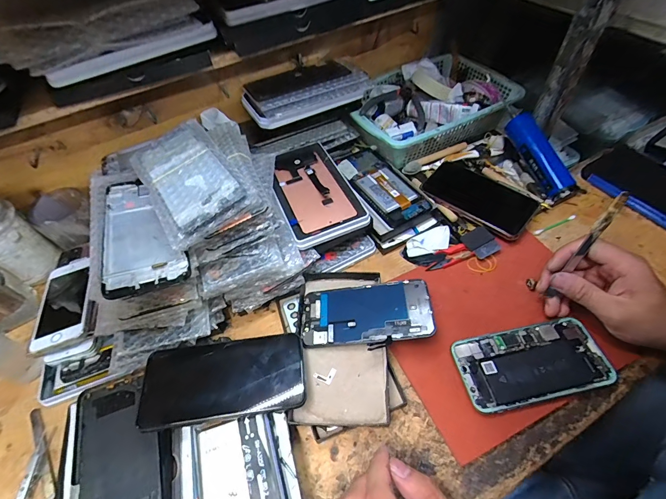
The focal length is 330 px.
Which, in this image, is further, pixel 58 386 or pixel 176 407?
pixel 58 386

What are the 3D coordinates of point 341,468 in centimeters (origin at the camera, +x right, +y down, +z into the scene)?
(0.8, 20.9, 31.5)

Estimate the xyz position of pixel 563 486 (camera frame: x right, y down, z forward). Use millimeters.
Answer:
(288, 297, 414)

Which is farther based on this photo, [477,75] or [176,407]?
[477,75]

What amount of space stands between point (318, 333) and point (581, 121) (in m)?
0.667

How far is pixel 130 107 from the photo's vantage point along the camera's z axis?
0.445 metres

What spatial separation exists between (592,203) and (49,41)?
0.659 meters

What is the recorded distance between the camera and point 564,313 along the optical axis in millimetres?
363

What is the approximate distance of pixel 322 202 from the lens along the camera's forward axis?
0.430 metres

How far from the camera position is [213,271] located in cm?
35.4

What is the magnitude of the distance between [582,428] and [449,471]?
0.133 m

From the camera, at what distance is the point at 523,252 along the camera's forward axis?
1.416ft

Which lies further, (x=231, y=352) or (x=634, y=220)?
(x=634, y=220)

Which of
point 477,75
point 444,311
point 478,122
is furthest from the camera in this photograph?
point 477,75

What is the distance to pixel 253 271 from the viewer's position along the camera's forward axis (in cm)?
35.2

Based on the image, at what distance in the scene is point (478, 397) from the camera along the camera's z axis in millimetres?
331

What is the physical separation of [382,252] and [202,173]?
252mm

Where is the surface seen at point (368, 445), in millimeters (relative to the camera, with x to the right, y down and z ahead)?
(35, 193, 324)

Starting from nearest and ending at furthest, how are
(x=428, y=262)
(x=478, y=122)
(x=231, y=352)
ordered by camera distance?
1. (x=231, y=352)
2. (x=428, y=262)
3. (x=478, y=122)

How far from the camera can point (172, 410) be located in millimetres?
303

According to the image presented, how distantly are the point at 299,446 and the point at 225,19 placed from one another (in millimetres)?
462

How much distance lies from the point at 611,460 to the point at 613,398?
0.429ft

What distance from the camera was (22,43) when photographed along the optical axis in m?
0.293
